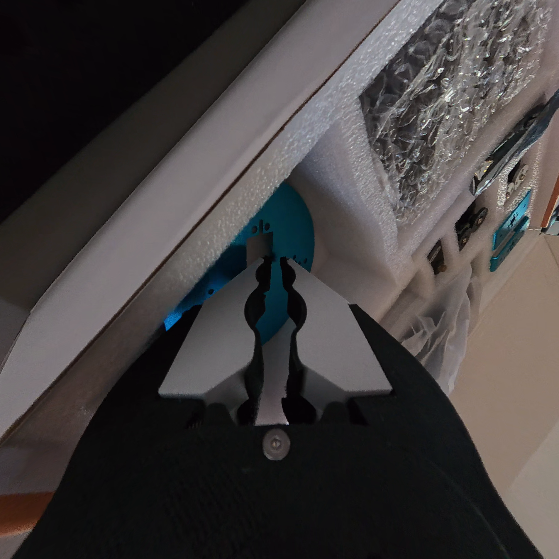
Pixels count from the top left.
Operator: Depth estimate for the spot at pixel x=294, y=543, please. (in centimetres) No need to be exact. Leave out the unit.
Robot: 4
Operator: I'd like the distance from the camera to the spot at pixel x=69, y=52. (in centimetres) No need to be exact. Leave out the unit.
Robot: 7
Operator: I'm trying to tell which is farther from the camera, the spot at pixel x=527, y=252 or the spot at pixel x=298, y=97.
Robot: spot at pixel x=527, y=252
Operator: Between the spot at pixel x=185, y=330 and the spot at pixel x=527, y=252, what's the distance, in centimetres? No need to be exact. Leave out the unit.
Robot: 36
